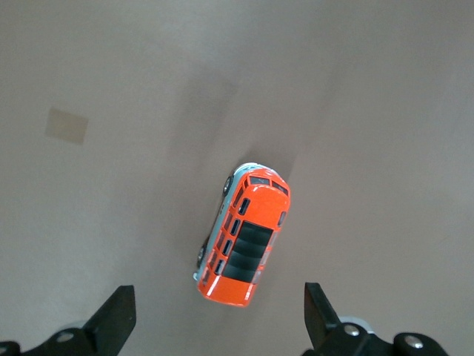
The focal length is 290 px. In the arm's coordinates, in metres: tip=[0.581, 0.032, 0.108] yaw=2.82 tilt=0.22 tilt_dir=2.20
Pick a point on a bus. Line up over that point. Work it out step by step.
Bus: pixel (246, 233)
Spot straight below the gripper: (207, 220)
Offset right in the image ~ 0.029 m
Offset up in the image ~ 0.004 m
Image right, in the arm's axes = (cos(yaw), sin(yaw)) = (cos(2.82), sin(2.82)) = (-0.949, 0.316)
Image up, in the arm's axes = (-sin(yaw), cos(yaw)) = (-0.316, -0.949)
Move = offset right * image right + offset up * image up = 0.029 * (-0.949, 0.316) + 0.004 * (-0.316, -0.949) = (-0.029, 0.005) m
New position = tip + move = (0.581, 0.032) + (-0.029, 0.005) = (0.552, 0.037) m
Length of the move = sqrt((-0.029)**2 + 0.005**2) = 0.029 m
Lined up before moving (within 0.02 m)? 0.029 >= 0.02, so no
